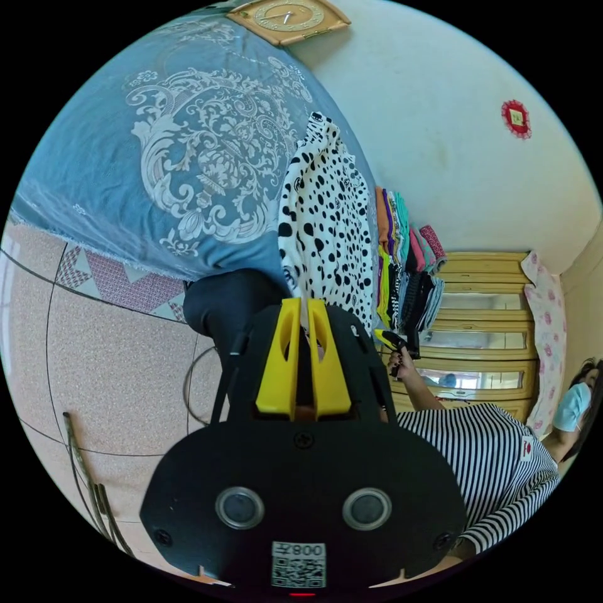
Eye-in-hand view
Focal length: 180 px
> How far is pixel (428, 249) from where the picture was taken? (Unit: cm)
That's 126.6 centimeters.
> How far is pixel (379, 264) from where the picture was taken? (Unit: cm)
That's 99.5 centimeters.
> How far is pixel (457, 332) from where the picture was taken? (Unit: cm)
That's 144.2 centimeters.
> How far is pixel (244, 235) from where the picture was taken? (Unit: cm)
That's 24.4 centimeters.
> How far is pixel (278, 174) from where the picture was taken? (Unit: cm)
That's 30.3 centimeters.
